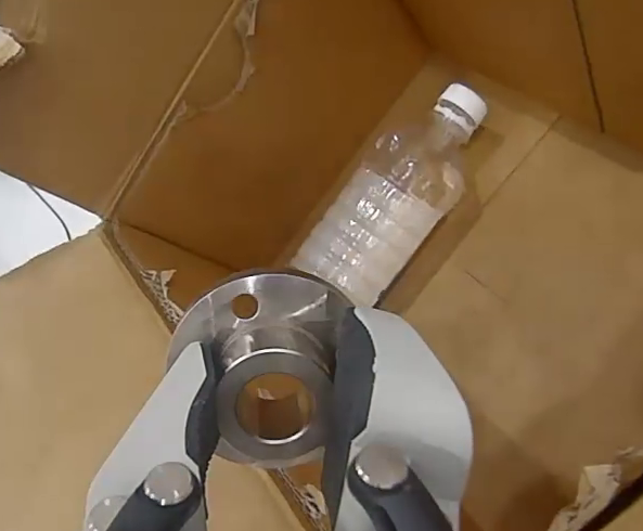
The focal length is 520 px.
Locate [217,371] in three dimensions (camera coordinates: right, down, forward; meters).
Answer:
(-0.024, 0.024, 0.114)

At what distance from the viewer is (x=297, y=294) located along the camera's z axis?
0.414 feet

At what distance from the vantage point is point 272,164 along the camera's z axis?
382 millimetres

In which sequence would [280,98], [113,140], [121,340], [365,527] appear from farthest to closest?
[280,98]
[113,140]
[121,340]
[365,527]

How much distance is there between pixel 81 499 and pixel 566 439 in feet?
0.831

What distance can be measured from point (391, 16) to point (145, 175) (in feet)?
0.639

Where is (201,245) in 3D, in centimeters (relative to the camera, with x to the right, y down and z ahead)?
(-9.0, -1.3, 38.3)

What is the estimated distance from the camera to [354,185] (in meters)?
0.381

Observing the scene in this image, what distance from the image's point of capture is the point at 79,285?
0.961ft

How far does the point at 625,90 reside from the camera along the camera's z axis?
273 millimetres

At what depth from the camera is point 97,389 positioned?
242 millimetres

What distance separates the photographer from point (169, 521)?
0.072m

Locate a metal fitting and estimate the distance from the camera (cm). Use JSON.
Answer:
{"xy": [264, 396], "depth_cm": 11.7}

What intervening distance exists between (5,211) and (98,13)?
2.181 meters

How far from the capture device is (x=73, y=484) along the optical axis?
0.212 meters

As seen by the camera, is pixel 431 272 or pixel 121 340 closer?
pixel 121 340

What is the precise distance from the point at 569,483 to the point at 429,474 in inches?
9.57
